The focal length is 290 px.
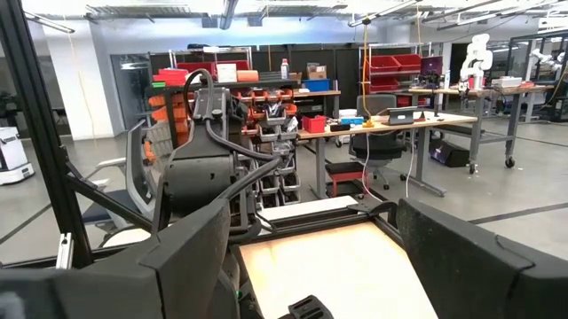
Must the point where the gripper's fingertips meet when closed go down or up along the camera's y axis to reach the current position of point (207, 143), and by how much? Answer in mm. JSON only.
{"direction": "up", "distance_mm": 37}

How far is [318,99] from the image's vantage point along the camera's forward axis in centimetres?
459.6

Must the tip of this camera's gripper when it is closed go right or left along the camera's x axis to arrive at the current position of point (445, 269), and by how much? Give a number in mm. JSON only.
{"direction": "right", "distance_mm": 33}

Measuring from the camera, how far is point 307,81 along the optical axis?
15.296 ft

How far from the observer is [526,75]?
186.38 inches

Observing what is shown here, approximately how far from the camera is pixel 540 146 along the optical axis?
4.282m

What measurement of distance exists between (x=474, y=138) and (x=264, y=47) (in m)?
3.555

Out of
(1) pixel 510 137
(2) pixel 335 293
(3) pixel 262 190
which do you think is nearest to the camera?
(2) pixel 335 293

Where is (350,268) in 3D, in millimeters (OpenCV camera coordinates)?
(138, 230, 609)

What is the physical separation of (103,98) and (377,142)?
15.464 ft

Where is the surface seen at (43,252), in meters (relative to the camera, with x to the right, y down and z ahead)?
(-1.898, 0.723, 2.226)

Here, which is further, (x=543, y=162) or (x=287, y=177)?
(x=543, y=162)

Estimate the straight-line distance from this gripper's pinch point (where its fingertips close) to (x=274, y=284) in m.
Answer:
0.525

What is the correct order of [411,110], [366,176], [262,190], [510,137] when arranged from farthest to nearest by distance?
[510,137] → [366,176] → [411,110] → [262,190]

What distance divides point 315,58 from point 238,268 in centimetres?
516.6

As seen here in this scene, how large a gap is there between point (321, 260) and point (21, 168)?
481.6 cm

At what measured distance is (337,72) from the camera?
496.6cm

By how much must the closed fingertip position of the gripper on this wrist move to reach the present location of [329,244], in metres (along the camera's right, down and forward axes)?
(0.099, 0.186, 0.595)

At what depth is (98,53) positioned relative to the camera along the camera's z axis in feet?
16.219

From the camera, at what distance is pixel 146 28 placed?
5.200 metres

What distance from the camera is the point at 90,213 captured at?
1.915 meters

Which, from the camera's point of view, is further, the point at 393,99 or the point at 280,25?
the point at 280,25

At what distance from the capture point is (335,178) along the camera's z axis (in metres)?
2.845

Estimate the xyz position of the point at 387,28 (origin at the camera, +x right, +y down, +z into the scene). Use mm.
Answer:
(1924, -2492, 5372)

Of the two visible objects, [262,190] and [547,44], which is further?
[547,44]

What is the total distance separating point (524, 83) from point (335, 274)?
3.974 metres

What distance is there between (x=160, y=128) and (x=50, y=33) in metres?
4.014
